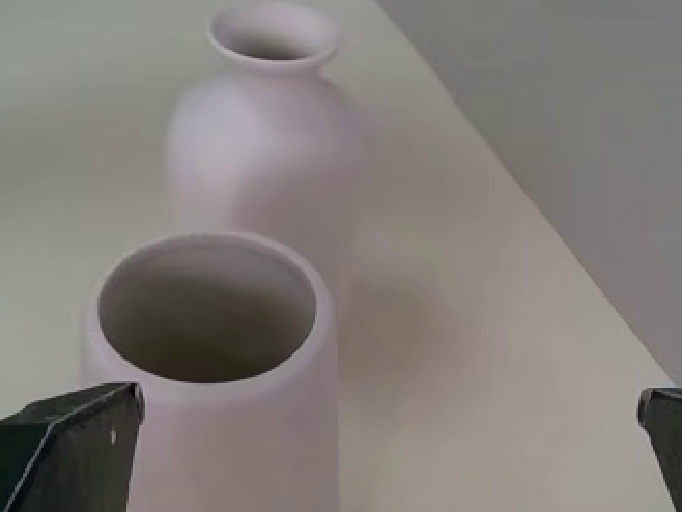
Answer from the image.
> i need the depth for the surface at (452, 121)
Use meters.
0.53 m
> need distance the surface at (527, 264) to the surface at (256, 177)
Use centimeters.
20 cm
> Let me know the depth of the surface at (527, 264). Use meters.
0.43 m
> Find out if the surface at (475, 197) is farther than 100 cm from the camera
No
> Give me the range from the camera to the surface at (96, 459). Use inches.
3 in
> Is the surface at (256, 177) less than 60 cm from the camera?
Yes
